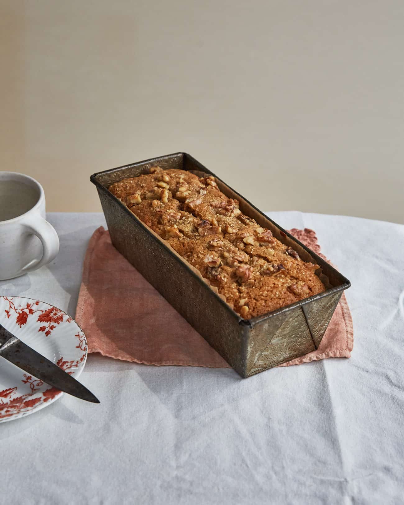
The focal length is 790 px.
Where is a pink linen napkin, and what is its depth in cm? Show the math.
Pixel: (160, 325)
Edges: (78, 303), (352, 341)
Apparent span = √((352 - 78)² + (341 - 303)²) = 277 px
Physical span ≈ 31.9 cm
Distance from the camera = focal length × physical span / apparent span = 790 × 31.9 / 277 = 91.0 cm
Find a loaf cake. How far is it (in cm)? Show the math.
Pixel: (219, 241)
Edges: (124, 179), (301, 298)
Apparent span = √((301 - 124)² + (298 - 179)²) = 213 px
Physical span ≈ 24.5 cm
Distance from the camera = focal length × physical span / apparent span = 790 × 24.5 / 213 = 90.9 cm
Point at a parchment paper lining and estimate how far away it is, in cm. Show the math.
Pixel: (250, 214)
Edges: (117, 199), (327, 277)
Apparent span = √((327 - 117)² + (277 - 199)²) = 224 px
Physical span ≈ 26.4 cm
Distance from the camera = focal length × physical span / apparent span = 790 × 26.4 / 224 = 93.1 cm
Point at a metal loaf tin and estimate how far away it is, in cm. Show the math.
Pixel: (197, 292)
Edges: (90, 179), (310, 350)
Apparent span = √((310 - 90)² + (350 - 179)²) = 279 px
Physical span ≈ 30.3 cm
Distance from the camera = focal length × physical span / apparent span = 790 × 30.3 / 279 = 85.8 cm
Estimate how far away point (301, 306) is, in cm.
79.3
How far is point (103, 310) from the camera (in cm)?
91.5
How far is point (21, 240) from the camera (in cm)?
92.0
